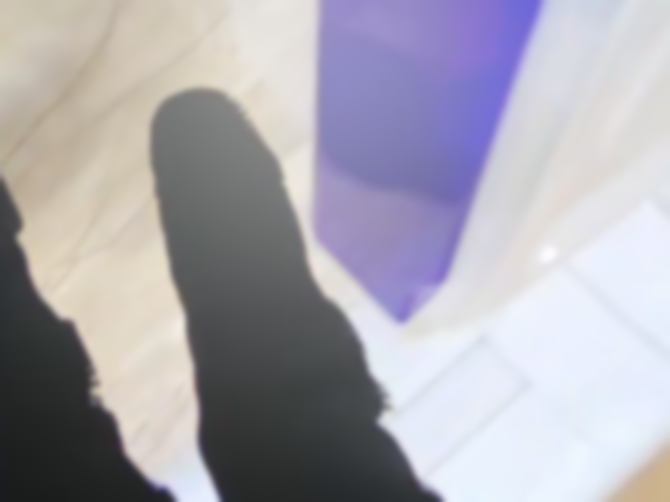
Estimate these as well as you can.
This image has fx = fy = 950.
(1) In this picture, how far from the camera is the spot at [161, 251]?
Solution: 25.7 cm
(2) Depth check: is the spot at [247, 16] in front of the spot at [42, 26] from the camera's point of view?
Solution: no
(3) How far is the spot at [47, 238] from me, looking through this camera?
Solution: 21.2 cm
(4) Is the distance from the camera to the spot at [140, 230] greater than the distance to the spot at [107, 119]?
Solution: yes
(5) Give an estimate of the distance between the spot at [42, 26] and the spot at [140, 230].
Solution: 9.1 cm
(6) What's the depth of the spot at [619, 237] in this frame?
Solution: 46.2 cm
